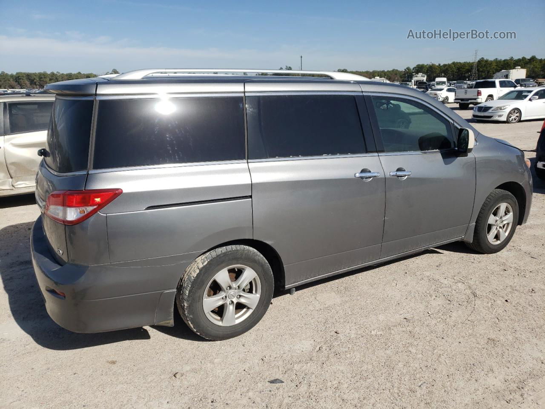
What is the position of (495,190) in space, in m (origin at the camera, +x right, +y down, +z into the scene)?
(2.37, -0.15, 4.73)

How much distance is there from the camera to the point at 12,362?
10.2ft

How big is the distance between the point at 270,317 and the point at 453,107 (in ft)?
109

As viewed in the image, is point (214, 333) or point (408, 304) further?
point (408, 304)

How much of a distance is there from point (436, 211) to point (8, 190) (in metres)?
6.24

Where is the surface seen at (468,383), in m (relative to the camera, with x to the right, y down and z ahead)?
(1.26, 1.15, 2.85)

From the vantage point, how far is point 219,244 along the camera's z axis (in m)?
3.16

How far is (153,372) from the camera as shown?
3.00m

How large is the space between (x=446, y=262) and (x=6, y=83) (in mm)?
19468

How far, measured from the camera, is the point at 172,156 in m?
3.00

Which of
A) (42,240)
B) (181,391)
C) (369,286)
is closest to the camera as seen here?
(181,391)

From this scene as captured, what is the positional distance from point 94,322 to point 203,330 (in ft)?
2.43

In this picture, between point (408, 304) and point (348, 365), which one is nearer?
point (348, 365)

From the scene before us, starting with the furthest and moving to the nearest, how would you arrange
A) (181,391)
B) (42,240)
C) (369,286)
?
1. (369,286)
2. (42,240)
3. (181,391)

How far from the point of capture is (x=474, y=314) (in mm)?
3691

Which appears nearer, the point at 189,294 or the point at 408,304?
the point at 189,294

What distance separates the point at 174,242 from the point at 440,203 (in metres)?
2.63

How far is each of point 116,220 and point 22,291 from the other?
2.07 metres

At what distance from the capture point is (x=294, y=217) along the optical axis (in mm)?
3422

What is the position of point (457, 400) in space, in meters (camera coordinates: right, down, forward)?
(1.12, 1.19, 2.71)

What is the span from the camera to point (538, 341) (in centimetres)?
328

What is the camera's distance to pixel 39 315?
3744 millimetres

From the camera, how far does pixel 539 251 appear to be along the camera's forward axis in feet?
16.4
